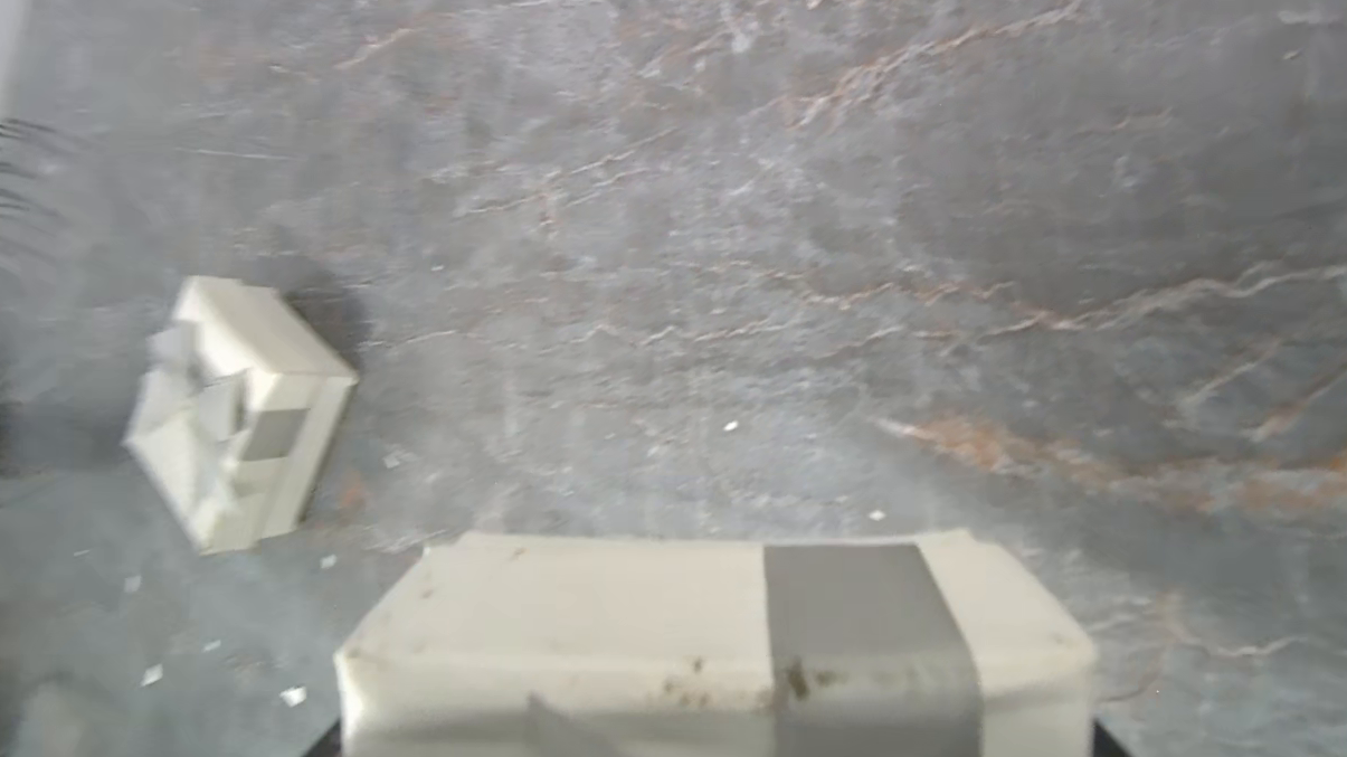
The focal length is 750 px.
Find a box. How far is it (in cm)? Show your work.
Position in the image: (247, 387)
Edge pixels: (142, 383), (323, 455)
Apparent size = sqrt((323 - 142)^2 + (455 - 383)^2) = 195 px
Real size: about 7.8 cm
Depth = focal length * real size / apparent size = 750 * 7.8 / 195 = 30.0 cm
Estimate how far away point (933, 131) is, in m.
0.19
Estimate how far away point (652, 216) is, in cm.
23.7
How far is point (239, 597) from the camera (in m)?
0.33
